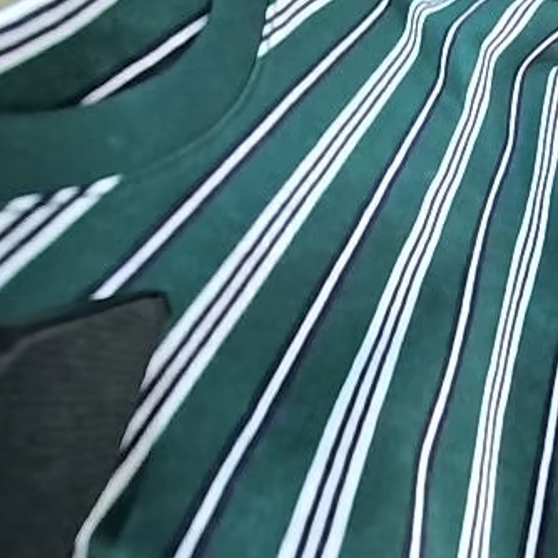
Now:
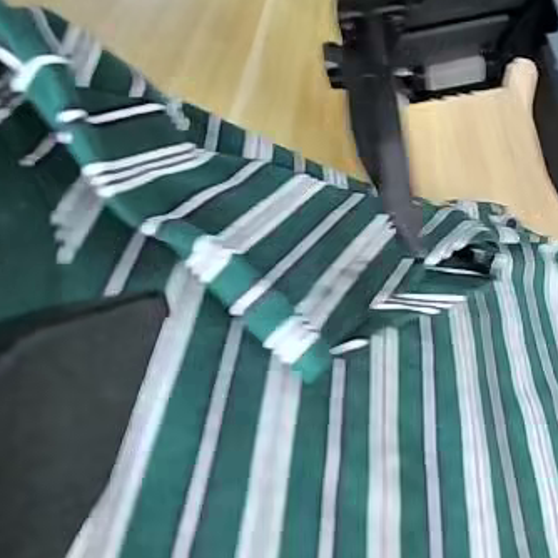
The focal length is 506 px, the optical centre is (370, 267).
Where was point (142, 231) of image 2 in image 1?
moved
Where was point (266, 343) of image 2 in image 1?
moved
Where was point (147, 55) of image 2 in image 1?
out of view
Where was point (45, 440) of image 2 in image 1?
on the gripper
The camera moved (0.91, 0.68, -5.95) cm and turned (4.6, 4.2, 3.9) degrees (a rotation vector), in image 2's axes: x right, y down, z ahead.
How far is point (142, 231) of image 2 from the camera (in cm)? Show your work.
In image 1: it moved, so can't triangulate
Estimated depth ≈ 17.9 cm
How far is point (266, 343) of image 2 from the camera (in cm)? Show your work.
In image 1: it moved, so can't triangulate
Estimated depth ≈ 18.2 cm
